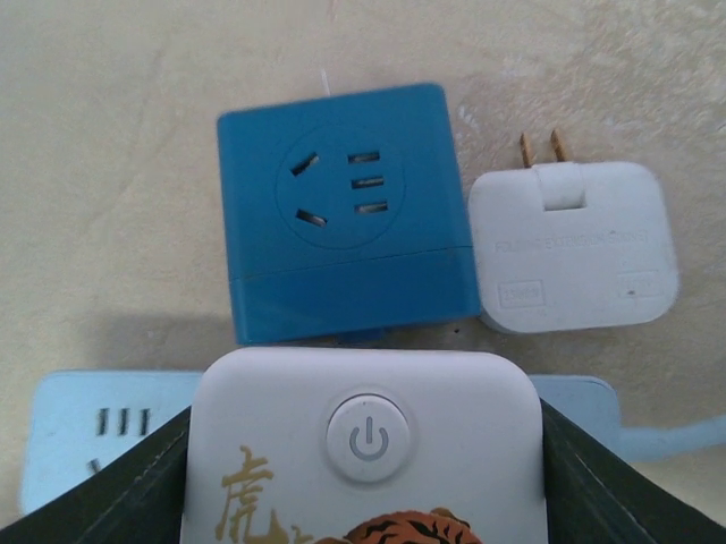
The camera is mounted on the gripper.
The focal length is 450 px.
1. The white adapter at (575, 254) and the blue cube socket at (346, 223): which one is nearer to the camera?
blue cube socket
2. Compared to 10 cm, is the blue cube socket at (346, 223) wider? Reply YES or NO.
NO
